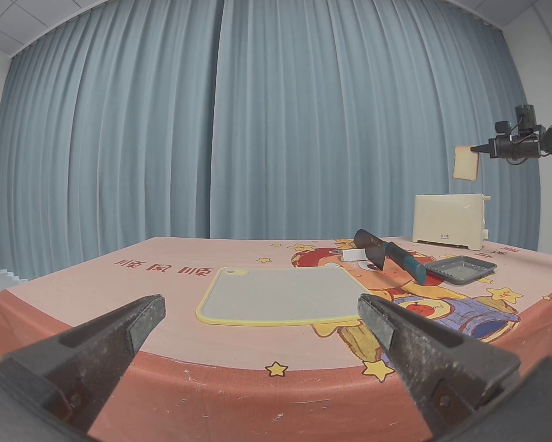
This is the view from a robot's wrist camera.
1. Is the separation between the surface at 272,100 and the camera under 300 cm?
Yes
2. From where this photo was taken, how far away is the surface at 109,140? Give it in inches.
43.7 in
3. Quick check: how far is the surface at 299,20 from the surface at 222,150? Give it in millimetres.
1108 mm
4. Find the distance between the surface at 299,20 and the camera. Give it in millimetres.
1053 mm
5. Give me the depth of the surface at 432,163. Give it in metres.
1.197 m
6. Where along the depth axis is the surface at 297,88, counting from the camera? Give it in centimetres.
112.3 cm
